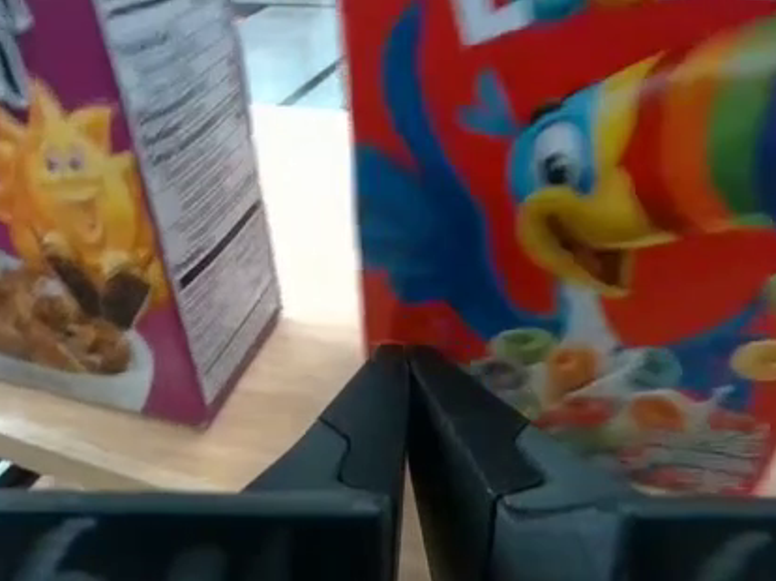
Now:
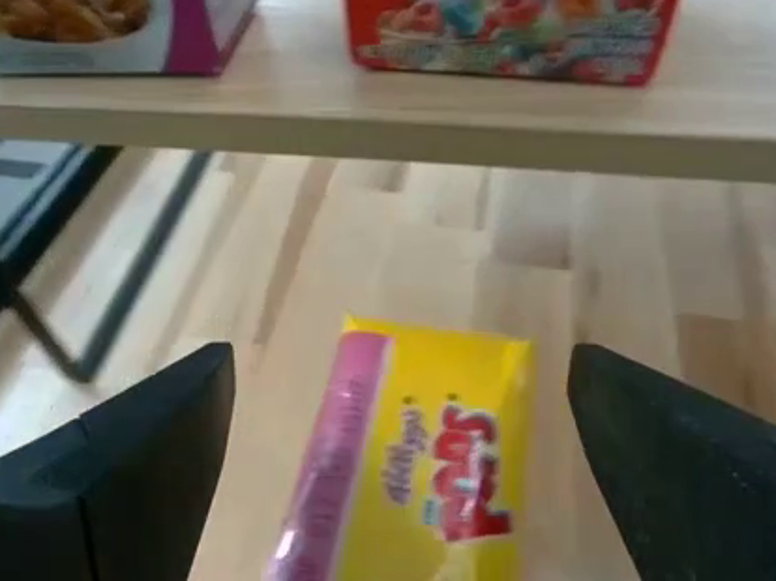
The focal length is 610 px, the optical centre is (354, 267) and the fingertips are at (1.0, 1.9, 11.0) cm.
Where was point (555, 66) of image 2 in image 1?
[630, 468]
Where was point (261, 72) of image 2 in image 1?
[258, 430]
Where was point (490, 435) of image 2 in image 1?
out of view
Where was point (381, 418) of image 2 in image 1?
out of view
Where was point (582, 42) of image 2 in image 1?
[664, 451]
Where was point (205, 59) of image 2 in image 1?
[190, 411]
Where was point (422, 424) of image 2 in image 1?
out of view
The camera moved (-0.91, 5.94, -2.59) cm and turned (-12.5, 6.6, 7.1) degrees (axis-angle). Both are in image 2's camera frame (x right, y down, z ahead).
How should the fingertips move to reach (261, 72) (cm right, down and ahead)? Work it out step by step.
In image 1: (258, 430)
Lens distortion: small
With the camera's turn undone = (258, 430) rotated by (12.5, -6.6, -7.1) degrees = (202, 310)
Parallax in y = 310 - 72 = 238 px
Pixels from centre = 310 - 267 = 43 px
Depth = (focal length * move down - pixels from centre * move ahead) / parallax = (610 * 5.94 - 43 * (-2.59)) / 238 = (3623.4 - (-111.37)) / 238 = 3734.77 / 238 = 15.7 cm
Right of the camera = (x - centre x) * depth / focal length = (261 - 354) * 15.7 / 610 = -2.4 cm
Down from the camera = (y - centre y) * depth / focal length = (72 - 267) * 15.7 / 610 = -5.0 cm
From the fingertips = (right, down, depth) - fingertips = (-2.4, -5.0, 15.7) - (1.0, 1.9, 11.0) = (-3.4, -6.9, 4.7) cm
Between the fingers? no
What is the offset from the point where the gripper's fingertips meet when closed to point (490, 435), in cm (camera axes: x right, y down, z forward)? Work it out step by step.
In image 1: out of view, so can't triangulate
Depth: about 11.3 cm
Right of the camera = (x - centre x) * depth / focal length = (490 - 354) * 11.3 / 610 = 2.5 cm
Down from the camera = (y - centre y) * depth / focal length = (435 - 267) * 11.3 / 610 = 3.1 cm
From the fingertips = (right, down, depth) - fingertips = (2.5, 3.1, 11.3) - (1.0, 1.9, 11.0) = (1.5, 1.2, 0.3) cm
Between the fingers? maybe
